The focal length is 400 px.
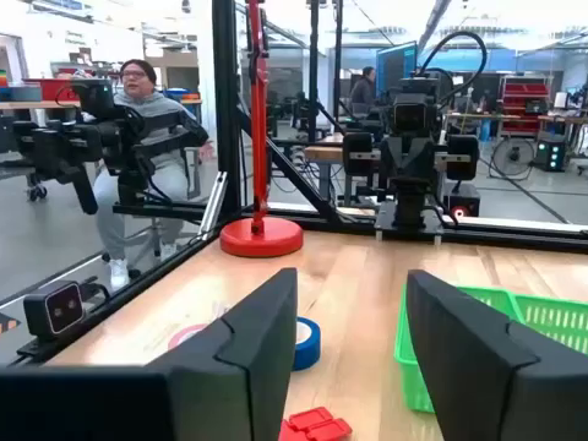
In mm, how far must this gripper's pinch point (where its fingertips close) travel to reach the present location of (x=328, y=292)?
438

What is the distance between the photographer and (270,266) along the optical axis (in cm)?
62.7

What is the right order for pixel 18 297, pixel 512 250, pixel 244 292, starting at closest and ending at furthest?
1. pixel 244 292
2. pixel 512 250
3. pixel 18 297

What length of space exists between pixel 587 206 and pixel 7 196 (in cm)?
600.7

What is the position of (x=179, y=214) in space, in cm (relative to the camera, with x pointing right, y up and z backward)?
(-24.5, 1.2, -87.4)

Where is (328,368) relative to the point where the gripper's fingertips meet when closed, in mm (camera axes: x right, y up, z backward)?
(17, -126, -278)

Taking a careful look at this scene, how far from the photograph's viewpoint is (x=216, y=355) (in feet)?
0.203

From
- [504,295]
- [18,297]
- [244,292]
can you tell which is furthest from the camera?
[18,297]

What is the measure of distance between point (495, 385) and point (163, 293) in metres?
0.528

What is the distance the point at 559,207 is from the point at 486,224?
3.518 meters

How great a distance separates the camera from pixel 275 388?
0.078 m

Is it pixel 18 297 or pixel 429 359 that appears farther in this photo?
pixel 18 297

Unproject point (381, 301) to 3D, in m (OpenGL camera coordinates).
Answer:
(0.114, -0.106, -0.510)

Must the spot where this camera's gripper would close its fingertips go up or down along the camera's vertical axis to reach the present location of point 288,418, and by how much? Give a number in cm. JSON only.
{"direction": "down", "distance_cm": 14.3}

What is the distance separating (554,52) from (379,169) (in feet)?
18.244

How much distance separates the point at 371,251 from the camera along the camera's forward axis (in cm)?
68.1

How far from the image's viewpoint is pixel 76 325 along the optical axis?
1.472 ft

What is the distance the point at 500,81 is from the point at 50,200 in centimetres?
526.6

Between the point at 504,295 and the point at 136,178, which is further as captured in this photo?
the point at 136,178

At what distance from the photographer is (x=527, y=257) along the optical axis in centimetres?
64.7

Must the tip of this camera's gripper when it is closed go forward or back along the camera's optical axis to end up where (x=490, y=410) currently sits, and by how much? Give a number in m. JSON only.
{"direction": "back", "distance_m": 0.045}

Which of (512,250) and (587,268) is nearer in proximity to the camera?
(587,268)

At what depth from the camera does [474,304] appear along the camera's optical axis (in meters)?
0.080

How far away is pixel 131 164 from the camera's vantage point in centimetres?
88.1

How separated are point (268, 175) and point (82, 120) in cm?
39.7

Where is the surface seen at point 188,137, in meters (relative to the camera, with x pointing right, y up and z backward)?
(-0.276, 0.217, -1.063)

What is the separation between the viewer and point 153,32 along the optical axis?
5.141 meters
